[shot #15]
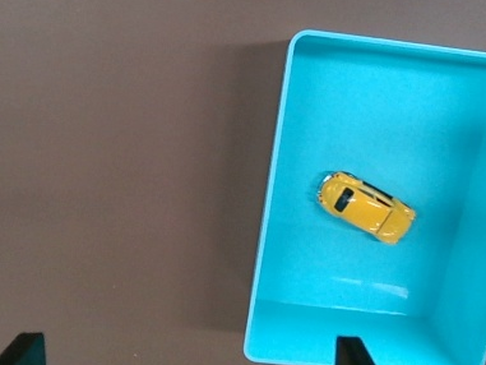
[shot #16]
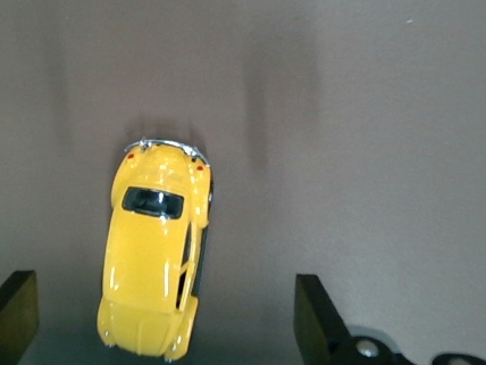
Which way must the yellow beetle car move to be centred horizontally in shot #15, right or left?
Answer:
Left.
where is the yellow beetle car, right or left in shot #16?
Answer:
Left.
